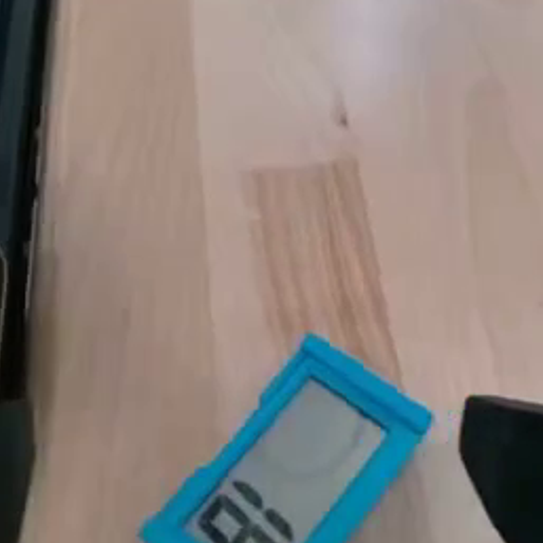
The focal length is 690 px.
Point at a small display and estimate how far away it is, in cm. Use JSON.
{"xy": [258, 516], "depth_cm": 15.0}
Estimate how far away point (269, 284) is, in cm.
19.2
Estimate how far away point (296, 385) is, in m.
0.162
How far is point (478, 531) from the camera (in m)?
0.156
